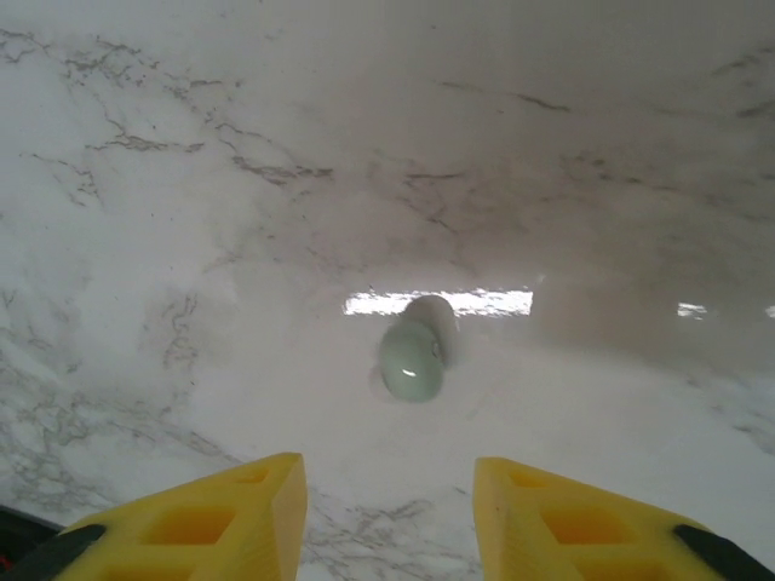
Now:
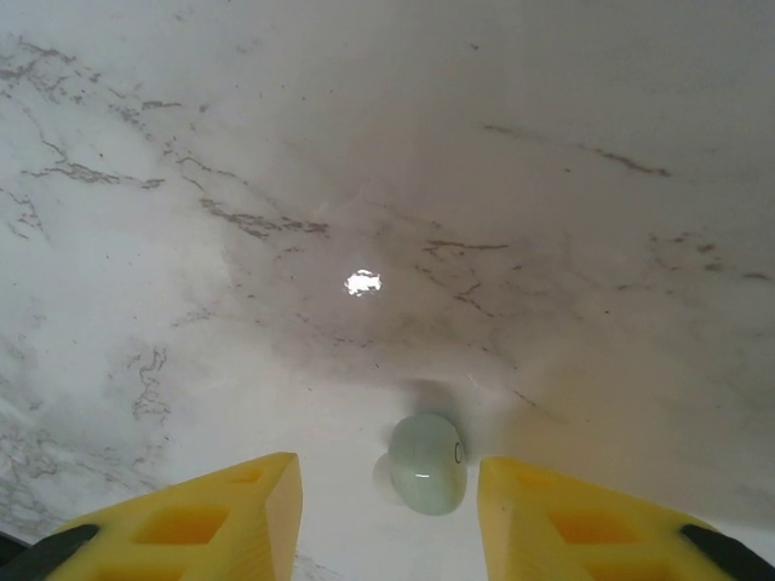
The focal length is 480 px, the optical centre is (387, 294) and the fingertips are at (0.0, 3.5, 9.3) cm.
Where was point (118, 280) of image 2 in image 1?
[159, 235]
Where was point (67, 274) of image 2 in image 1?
[115, 234]
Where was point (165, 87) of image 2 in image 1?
[209, 69]
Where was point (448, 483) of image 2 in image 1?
[428, 375]
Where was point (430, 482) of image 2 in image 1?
[415, 378]
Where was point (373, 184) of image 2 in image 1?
[365, 134]
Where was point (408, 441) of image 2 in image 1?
[396, 346]
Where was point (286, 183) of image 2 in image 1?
[300, 138]
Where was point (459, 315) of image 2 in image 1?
[432, 234]
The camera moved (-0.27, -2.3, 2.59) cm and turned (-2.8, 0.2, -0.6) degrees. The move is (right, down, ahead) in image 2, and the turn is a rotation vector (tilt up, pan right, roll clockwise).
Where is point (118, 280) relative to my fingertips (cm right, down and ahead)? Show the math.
In image 1: (159, 235)
Lens distortion: small
Corrected for the turn = (159, 235) rotated by (2.8, -0.2, 0.6) degrees = (156, 208)
Shift in y = 208 - 280 = -72 px
Pixels from centre = 208 - 294 = -86 px
Depth = (focal length * move down - pixels from centre * move ahead) / shift = (480 * (-2.3) - (-86) * 2.59) / (-72) = (-1104 - (-222.74)) / (-72) = -881.26 / (-72) = 12.2 cm
Right of the camera = (x - centre x) * depth / focal length = (118 - 387) * 12.2 / 480 = -6.8 cm
Down from the camera = (y - centre y) * depth / focal length = (280 - 294) * 12.2 / 480 = -0.4 cm
From the fingertips = (right, down, depth) - fingertips = (-6.8, -0.4, 12.2) - (0.0, 3.5, 9.3) = (-6.8, -3.9, 2.9) cm
Would the fingertips close on that exact spot? no
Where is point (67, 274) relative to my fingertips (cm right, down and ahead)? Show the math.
In image 1: (115, 234)
Lens distortion: small
Corrected for the turn = (115, 234) rotated by (2.8, -0.2, 0.6) degrees = (112, 207)
Shift in y = 207 - 274 = -67 px
Pixels from centre = 207 - 294 = -87 px
Depth = (focal length * move down - pixels from centre * move ahead) / shift = (480 * (-2.3) - (-87) * 2.59) / (-67) = (-1104 - (-225.33)) / (-67) = -878.67 / (-67) = 13.1 cm
Right of the camera ~ -8.9 cm
Down from the camera ~ -0.6 cm
From the fingertips = (right, down, depth) - fingertips = (-8.9, -0.6, 13.1) - (0.0, 3.5, 9.3) = (-8.9, -4.1, 3.8) cm
Would the fingertips close on that exact spot? no
